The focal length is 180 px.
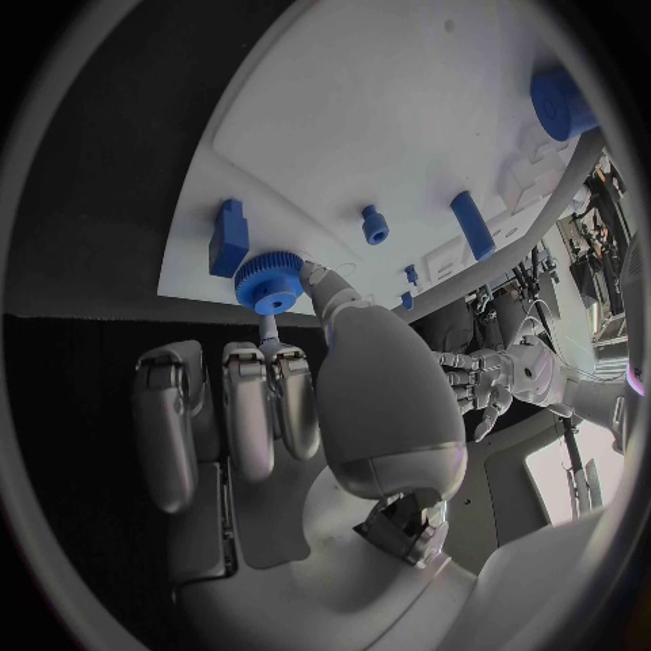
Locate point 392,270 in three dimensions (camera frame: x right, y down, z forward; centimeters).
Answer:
(8.3, -5.0, 19.7)

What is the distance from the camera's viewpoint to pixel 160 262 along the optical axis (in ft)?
0.294

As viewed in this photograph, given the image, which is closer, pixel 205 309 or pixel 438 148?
pixel 438 148

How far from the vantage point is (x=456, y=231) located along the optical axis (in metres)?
0.135

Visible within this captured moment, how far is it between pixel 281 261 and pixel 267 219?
1.11 inches

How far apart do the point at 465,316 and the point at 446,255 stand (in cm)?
133.8

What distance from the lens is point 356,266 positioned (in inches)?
6.57

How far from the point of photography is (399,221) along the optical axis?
0.334 ft

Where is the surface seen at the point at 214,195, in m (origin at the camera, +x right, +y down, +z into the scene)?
(-0.048, -0.047, 0.068)

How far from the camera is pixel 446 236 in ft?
0.466

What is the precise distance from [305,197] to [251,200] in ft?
0.097

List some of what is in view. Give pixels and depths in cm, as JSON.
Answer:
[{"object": "blue block", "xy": [228, 238], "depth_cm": 6.6}, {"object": "gear", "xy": [270, 281], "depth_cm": 12.4}]

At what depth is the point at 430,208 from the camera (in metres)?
0.093

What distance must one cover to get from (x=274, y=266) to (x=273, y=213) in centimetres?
3.2

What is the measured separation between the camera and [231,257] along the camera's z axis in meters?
0.071

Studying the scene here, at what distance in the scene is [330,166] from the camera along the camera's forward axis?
5.8 cm

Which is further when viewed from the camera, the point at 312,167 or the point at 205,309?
the point at 205,309

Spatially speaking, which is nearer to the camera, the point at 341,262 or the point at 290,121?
the point at 290,121
